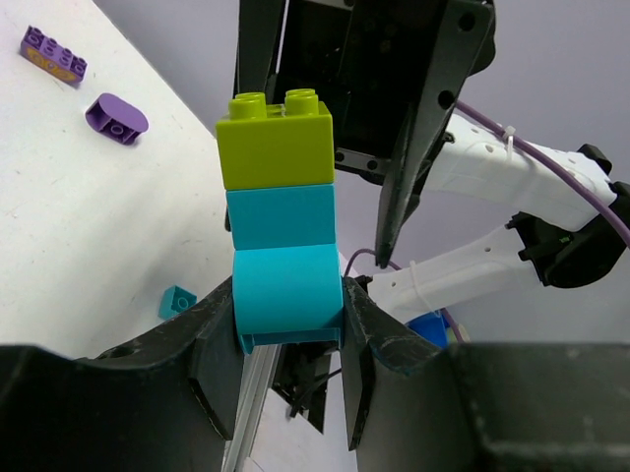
Q1. Using column numbers that increase to the right, is the column of the purple brick at (37, 48) the smaller number compared with the lime brick at (272, 145)?
A1. yes

Q2. When the purple brick at (37, 48) and the lime brick at (272, 145) are slid together sideways, which edge of the lime brick at (272, 145) makes contact, left or right?
A2. left

Q3. Suppose a depth sensor read the cyan brick at (281, 216) as exactly as far away as the purple brick at (37, 48), and the reading for the purple brick at (37, 48) was accurate. Was the reading for the cyan brick at (281, 216) too high or too low?
A3. too high

